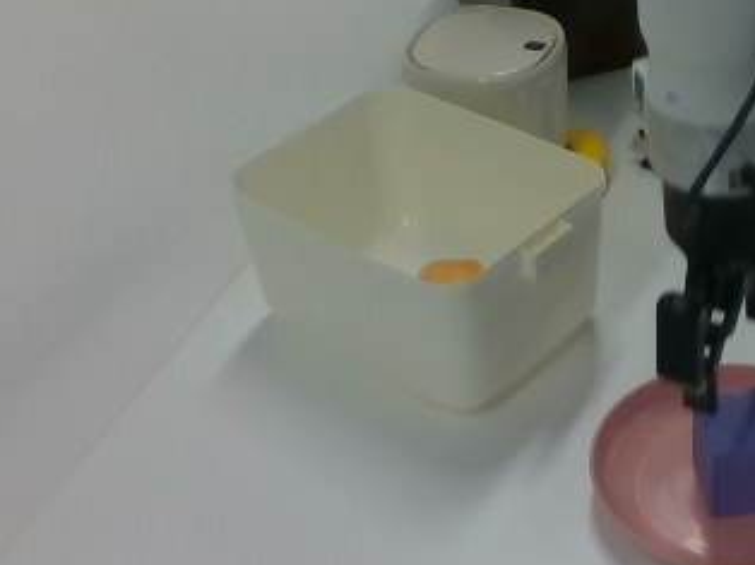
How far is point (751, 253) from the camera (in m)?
0.832
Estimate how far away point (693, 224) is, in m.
0.827
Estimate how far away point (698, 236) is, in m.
0.829
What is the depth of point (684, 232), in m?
0.835
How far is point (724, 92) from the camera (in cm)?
75.7
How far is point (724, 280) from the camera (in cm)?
85.4
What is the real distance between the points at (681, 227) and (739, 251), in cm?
3.5
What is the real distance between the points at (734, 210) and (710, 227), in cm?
1.9
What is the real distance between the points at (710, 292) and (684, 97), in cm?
13.5
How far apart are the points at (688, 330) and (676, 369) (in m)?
0.040
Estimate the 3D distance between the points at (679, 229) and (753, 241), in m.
0.043
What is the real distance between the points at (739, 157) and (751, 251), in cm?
7.3
